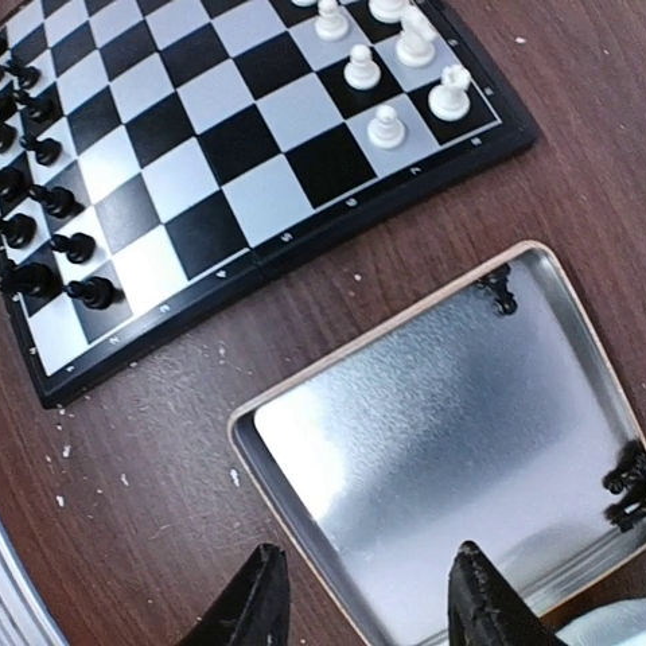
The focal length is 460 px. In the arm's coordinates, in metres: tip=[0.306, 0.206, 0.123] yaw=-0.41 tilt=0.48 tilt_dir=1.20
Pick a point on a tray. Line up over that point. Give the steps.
Tray: pixel (474, 420)
Spot straight below the gripper: (371, 454)
Error right in the picture ≈ 0.047 m
Error up in the picture ≈ 0.015 m
Picture right, in the arm's axes = (cos(yaw), sin(yaw)) = (cos(-0.41), sin(-0.41)) = (0.917, -0.399)
Picture up, in the arm's axes = (-sin(yaw), cos(yaw)) = (0.399, 0.917)
Move = error right × picture right + error up × picture up = 0.047 × (0.917, -0.399) + 0.015 × (0.399, 0.917) = (0.049, -0.005) m
New position = tip + move = (0.306, 0.206) + (0.049, -0.005) = (0.355, 0.201) m
Distance to move = √(0.049² + (-0.005)²) = 0.049 m
Lined up already (within 0.02 m)? 0.049 ≥ 0.02, so no
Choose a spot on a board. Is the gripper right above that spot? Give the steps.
Board: pixel (220, 162)
Spot straight below the gripper: (371, 454)
Error right in the picture ≈ -0.067 m
Error up in the picture ≈ 0.134 m
Picture right, in the arm's axes = (cos(yaw), sin(yaw)) = (cos(-0.41), sin(-0.41)) = (0.917, -0.399)
Picture up, in the arm's axes = (-sin(yaw), cos(yaw)) = (0.399, 0.917)
Move = error right × picture right + error up × picture up = -0.067 × (0.917, -0.399) + 0.134 × (0.399, 0.917) = (-0.008, 0.150) m
New position = tip + move = (0.306, 0.206) + (-0.008, 0.150) = (0.298, 0.356) m
Distance to move = √((-0.008)² + 0.150²) = 0.150 m
Lined up (within 0.02 m)? 0.150 ≥ 0.02, so no
